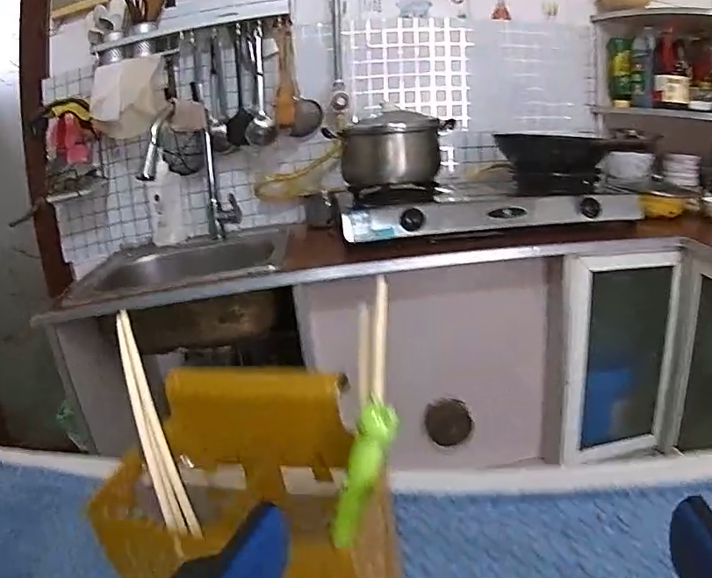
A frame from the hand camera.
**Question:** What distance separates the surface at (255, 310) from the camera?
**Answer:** 1.20 metres

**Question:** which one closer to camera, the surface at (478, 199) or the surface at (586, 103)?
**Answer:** the surface at (478, 199)

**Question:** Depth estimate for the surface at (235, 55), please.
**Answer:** 1.42 metres

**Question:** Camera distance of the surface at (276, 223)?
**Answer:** 1.59 metres

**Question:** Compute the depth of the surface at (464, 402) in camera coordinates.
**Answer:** 1.29 metres

